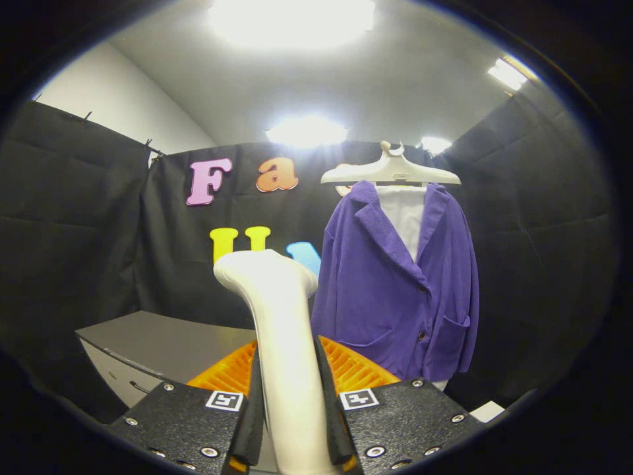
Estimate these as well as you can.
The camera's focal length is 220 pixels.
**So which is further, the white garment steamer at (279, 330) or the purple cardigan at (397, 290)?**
purple cardigan

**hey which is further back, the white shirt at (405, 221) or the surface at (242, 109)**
surface at (242, 109)

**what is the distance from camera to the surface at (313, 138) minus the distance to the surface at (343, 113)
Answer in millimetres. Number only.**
-1198

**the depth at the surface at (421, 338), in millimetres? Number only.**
378

